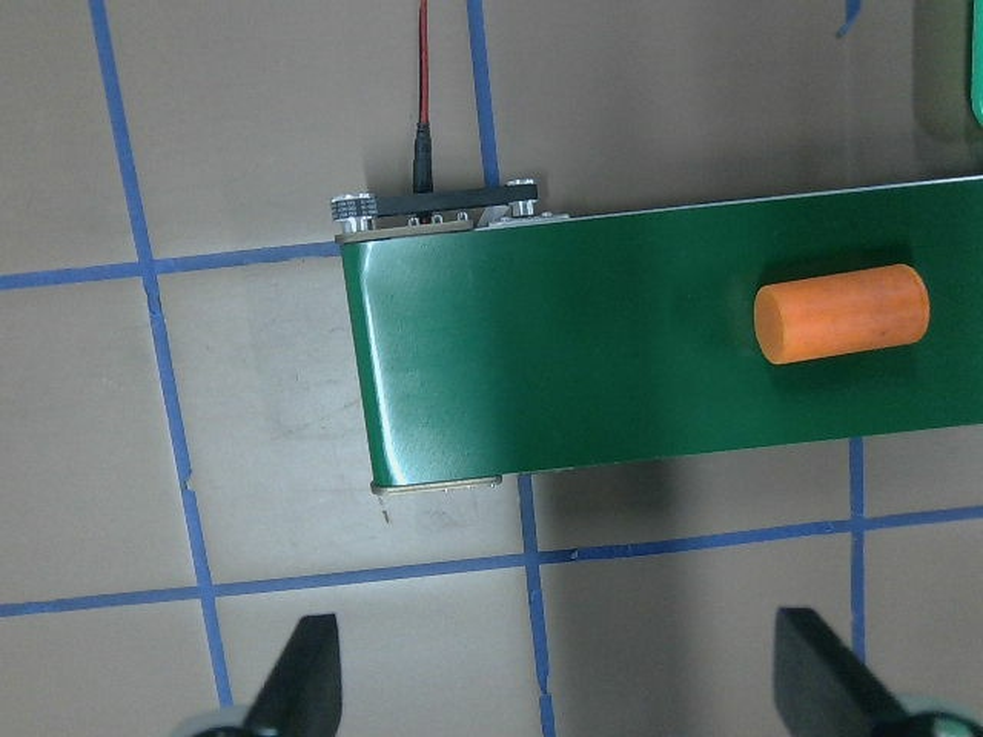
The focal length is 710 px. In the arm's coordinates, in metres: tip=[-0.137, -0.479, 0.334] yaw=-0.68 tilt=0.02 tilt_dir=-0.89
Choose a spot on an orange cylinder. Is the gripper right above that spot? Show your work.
Orange cylinder: at (871, 307)
Going straight down, the gripper lands at: (509, 414)
Error right in the picture ≈ 0.197 m
Error up in the picture ≈ 0.060 m
Picture right, in the arm's axes = (cos(yaw), sin(yaw)) = (cos(-0.68), sin(-0.68)) = (0.778, -0.629)
Picture up, in the arm's axes = (-sin(yaw), cos(yaw)) = (0.629, 0.778)
Move = error right × picture right + error up × picture up = 0.197 × (0.778, -0.629) + 0.060 × (0.629, 0.778) = (0.191, -0.077) m
New position = tip + move = (-0.137, -0.479) + (0.191, -0.077) = (0.054, -0.556) m
Distance to move = √(0.191² + (-0.077)²) = 0.206 m
Lined up (within 0.02 m)? 0.206 ≥ 0.02, so no
